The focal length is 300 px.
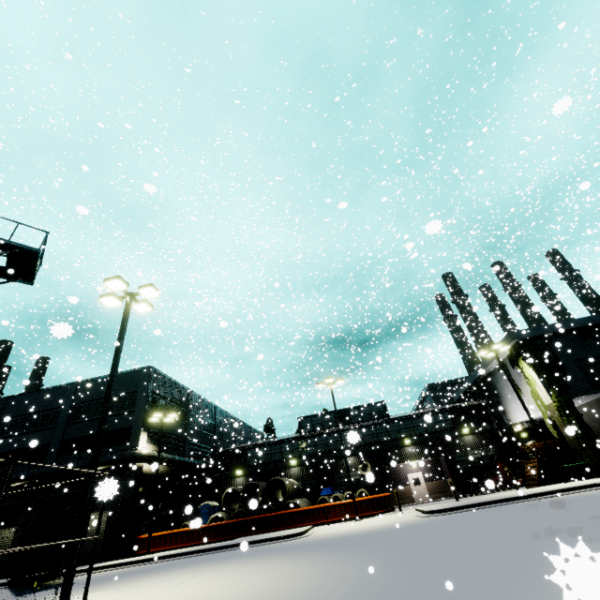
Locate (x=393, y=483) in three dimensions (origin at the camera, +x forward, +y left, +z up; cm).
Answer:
(3102, -964, -1895)

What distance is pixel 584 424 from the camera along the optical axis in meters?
21.6

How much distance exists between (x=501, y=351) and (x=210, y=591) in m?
27.9

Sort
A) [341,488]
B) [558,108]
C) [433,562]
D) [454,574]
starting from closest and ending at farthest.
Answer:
[558,108] → [454,574] → [433,562] → [341,488]

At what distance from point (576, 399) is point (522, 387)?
371cm

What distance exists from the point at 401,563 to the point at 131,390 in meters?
29.2

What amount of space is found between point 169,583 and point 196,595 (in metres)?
3.59

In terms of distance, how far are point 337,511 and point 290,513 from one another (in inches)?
136

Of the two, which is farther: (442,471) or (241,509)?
(442,471)

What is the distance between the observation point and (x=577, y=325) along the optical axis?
80.0 ft

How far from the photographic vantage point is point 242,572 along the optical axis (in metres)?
9.79

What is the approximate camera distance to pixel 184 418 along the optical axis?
34.8 meters

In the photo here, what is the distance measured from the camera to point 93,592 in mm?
10031

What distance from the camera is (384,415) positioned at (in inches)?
1401

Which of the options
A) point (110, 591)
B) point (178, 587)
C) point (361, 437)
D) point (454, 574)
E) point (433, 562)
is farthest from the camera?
point (361, 437)

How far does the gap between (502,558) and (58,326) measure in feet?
29.3

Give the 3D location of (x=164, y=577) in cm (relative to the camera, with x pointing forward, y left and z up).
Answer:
(1170, 528, -1081)

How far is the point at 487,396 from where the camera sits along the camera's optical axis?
32406 mm

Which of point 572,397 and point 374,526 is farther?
point 572,397

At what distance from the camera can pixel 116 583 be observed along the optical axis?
12.2 m

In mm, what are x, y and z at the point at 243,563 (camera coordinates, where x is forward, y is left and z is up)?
(11555, 2185, -10165)

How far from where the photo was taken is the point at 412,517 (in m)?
17.9

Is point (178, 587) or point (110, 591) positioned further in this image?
point (110, 591)
